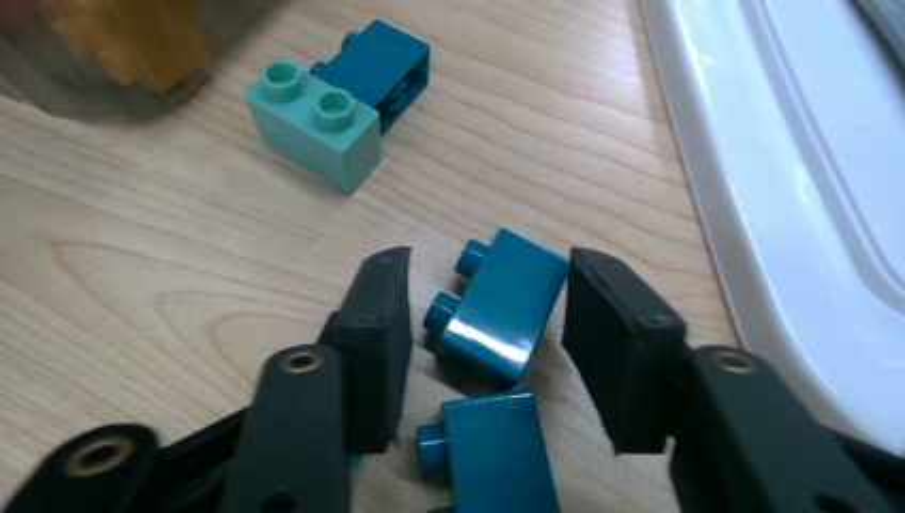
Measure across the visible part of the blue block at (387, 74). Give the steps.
Actual span ≈ 2.5 cm
Endpoints: (346, 39), (415, 97)
Span in pixels = √((415 - 346)² + (97 - 39)²) = 90 px
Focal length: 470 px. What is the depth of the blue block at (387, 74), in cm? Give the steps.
Depth = focal length × actual span / span in pixels = 470 × 2.5 / 90 = 13.1 cm
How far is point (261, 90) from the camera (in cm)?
11.6
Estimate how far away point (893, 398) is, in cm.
10.6
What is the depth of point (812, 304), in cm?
11.4
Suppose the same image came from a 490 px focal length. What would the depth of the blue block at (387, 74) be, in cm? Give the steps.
Depth = focal length × actual span / span in pixels = 490 × 2.5 / 90 = 13.6 cm
